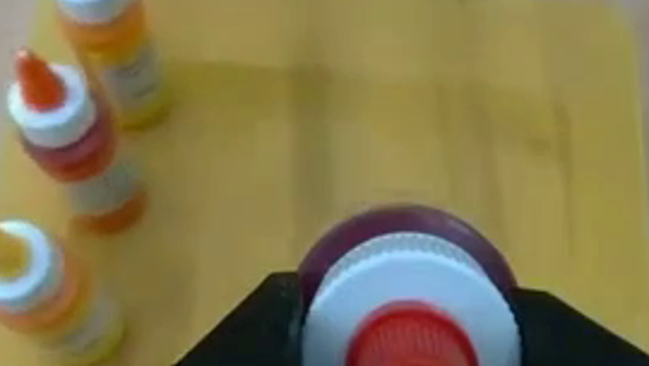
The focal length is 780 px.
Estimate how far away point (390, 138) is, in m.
0.380
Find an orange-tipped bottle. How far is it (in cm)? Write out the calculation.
Pixel: (70, 136)
Edge pixels: (36, 163), (109, 117)
Size in pixels = sqrt((109 - 36)^2 + (163 - 117)^2) = 86 px
True size: about 3.1 cm
Depth = focal length * true size / size in pixels = 780 * 3.1 / 86 = 28.1 cm
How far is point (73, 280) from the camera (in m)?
0.265
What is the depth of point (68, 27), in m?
0.305
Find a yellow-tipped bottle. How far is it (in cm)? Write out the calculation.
Pixel: (106, 34)
Edge pixels: (68, 36), (142, 13)
Size in pixels = sqrt((142 - 68)^2 + (36 - 13)^2) = 77 px
True size: about 3.0 cm
Depth = focal length * true size / size in pixels = 780 * 3.0 / 77 = 30.4 cm
